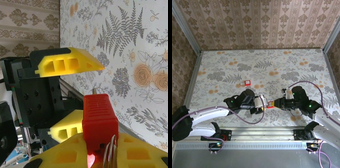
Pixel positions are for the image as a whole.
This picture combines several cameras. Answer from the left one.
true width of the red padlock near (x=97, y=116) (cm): 2.0
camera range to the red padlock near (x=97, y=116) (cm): 8.2
